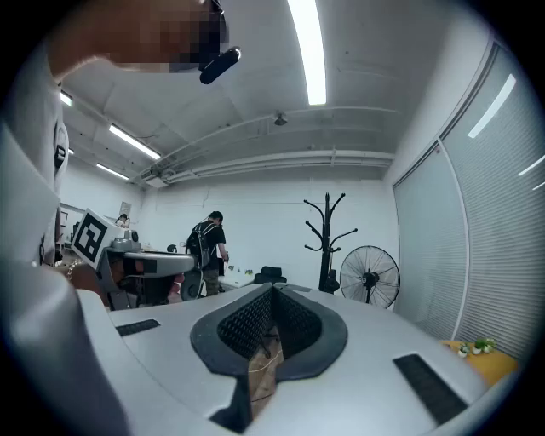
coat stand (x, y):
(328, 243)
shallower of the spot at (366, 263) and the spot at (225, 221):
the spot at (366, 263)
